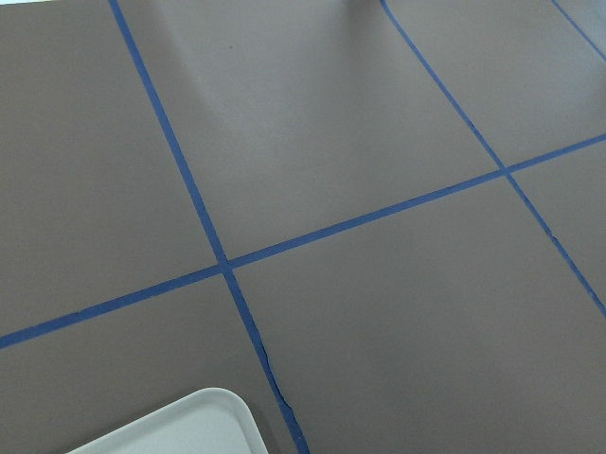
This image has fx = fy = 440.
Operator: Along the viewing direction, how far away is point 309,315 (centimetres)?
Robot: 43.0 cm
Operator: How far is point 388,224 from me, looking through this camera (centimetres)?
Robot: 50.4 cm
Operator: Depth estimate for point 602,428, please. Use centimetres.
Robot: 45.2 cm
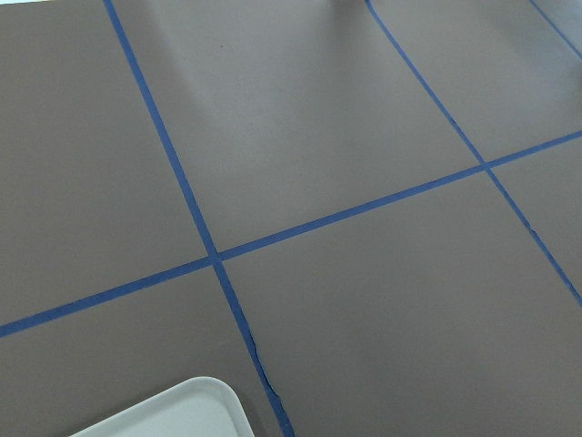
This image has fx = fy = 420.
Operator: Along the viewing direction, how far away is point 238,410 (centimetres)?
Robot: 36.5 cm
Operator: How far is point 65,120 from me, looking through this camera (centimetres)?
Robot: 45.9 cm
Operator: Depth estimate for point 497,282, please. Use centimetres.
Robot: 50.3 cm
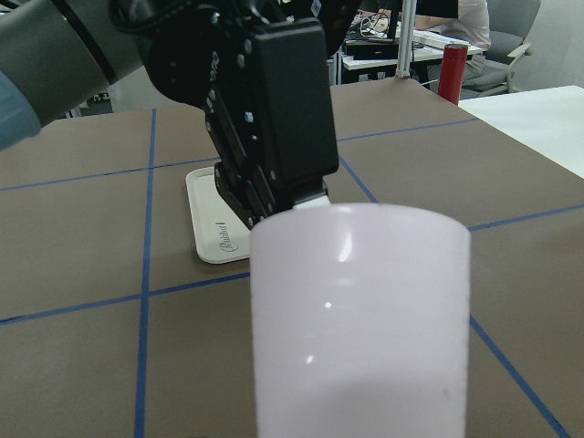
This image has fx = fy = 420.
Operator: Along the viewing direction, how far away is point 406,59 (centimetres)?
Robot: 131.2 cm
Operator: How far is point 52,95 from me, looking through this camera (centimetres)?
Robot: 28.3 cm
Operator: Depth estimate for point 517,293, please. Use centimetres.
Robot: 55.6 cm
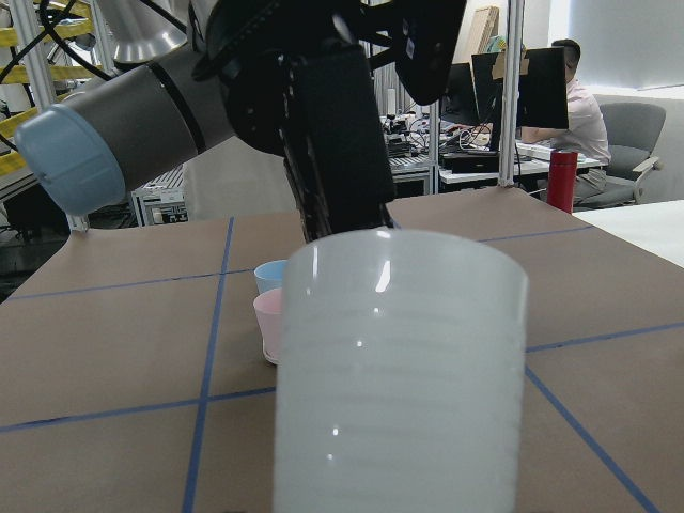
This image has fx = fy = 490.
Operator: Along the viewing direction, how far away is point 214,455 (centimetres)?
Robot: 51.5 cm
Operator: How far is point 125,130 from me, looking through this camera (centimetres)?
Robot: 35.9 cm
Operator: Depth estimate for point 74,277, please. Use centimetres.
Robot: 100.8 cm
